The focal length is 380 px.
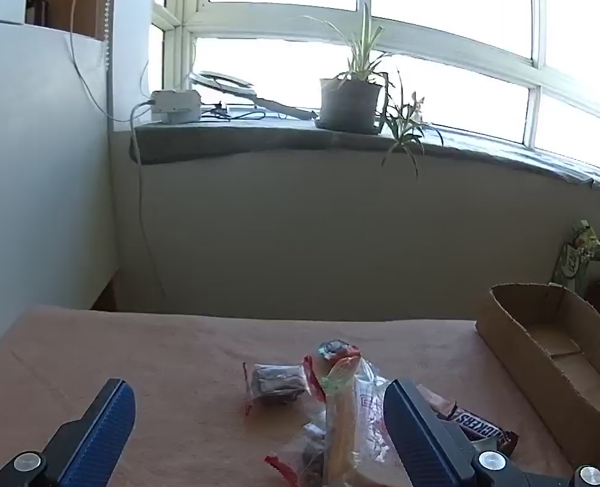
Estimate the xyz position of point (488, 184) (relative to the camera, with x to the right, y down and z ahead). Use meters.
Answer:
(0.458, -0.150, 0.844)

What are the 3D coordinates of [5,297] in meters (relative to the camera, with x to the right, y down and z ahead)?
(-0.377, 0.061, 0.383)

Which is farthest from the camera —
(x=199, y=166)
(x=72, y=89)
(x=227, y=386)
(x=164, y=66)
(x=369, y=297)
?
(x=164, y=66)

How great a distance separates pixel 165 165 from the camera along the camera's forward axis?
0.76 m

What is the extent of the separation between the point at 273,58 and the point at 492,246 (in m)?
1.07

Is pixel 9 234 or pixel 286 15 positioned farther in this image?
pixel 286 15

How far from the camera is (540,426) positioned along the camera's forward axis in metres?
0.31

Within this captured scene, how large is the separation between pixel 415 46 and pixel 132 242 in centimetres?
134.9

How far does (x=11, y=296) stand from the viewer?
39.8 cm

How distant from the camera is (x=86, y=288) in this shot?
0.65 m

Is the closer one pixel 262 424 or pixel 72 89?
pixel 262 424

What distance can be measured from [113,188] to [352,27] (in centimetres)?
115.6

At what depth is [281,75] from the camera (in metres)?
1.44

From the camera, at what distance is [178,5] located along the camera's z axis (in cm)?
123.3

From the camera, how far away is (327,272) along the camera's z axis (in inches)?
34.50

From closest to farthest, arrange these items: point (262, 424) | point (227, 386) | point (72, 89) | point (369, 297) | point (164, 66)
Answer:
point (262, 424) → point (227, 386) → point (72, 89) → point (369, 297) → point (164, 66)

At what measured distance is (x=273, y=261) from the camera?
0.85m

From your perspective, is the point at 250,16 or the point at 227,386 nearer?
the point at 227,386

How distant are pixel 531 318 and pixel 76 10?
3.205 feet

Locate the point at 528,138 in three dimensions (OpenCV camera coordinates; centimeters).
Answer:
(112.9, -53.4, 159.2)

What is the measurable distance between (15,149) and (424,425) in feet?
1.76

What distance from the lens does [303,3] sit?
4.386 ft

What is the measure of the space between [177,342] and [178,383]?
0.07 m
